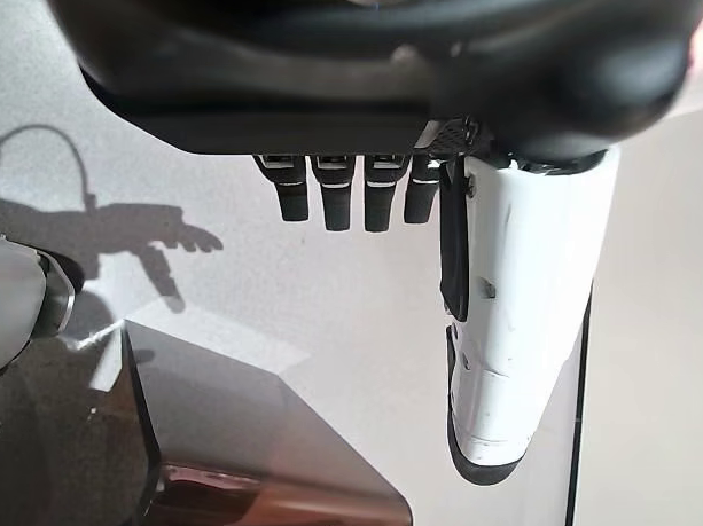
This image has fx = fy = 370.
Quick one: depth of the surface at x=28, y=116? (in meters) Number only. 0.495
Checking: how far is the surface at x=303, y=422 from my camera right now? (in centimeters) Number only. 48.0
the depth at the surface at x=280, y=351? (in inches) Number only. 27.3
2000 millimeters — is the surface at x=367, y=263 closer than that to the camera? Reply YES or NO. YES
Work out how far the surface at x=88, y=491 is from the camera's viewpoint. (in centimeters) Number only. 50.9
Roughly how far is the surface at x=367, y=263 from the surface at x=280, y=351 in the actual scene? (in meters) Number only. 0.272
